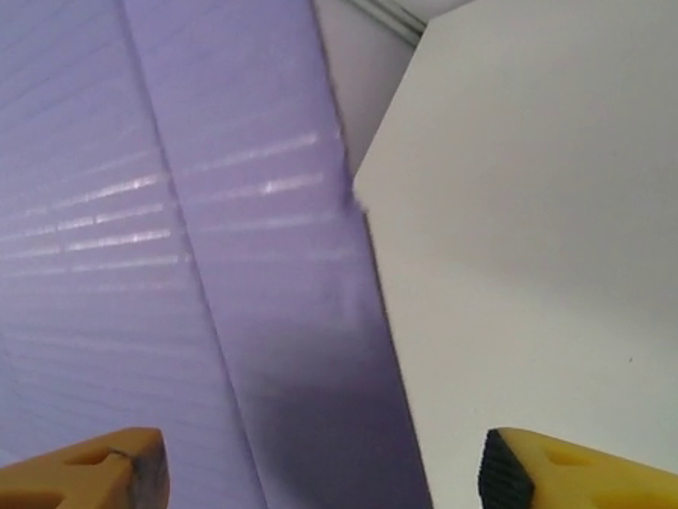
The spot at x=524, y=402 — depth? It's about 39.7 cm away.
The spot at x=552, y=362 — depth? It's about 39.2 cm away.
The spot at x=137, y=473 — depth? It's about 8.4 cm away.
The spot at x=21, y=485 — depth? It's about 7.2 cm away.
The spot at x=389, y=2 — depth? It's about 84.5 cm away.
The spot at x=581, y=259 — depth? It's about 40.8 cm away.
